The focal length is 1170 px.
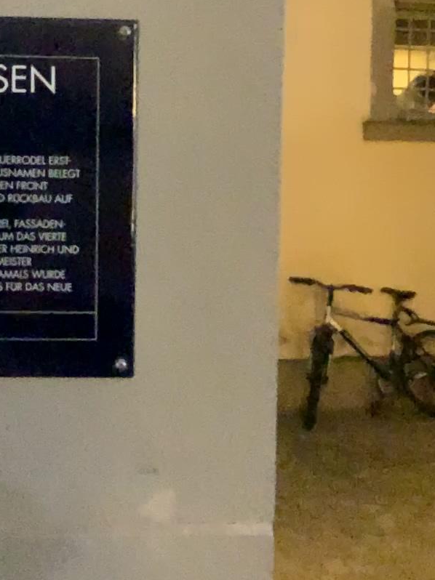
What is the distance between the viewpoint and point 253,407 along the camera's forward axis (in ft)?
2.99

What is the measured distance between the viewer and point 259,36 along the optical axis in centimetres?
89

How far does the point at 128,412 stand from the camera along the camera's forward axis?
92 centimetres

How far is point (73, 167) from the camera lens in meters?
0.89

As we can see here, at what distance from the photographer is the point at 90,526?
929mm

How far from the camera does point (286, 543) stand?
5.01 m

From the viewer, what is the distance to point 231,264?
0.91 metres

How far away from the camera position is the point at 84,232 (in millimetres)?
900
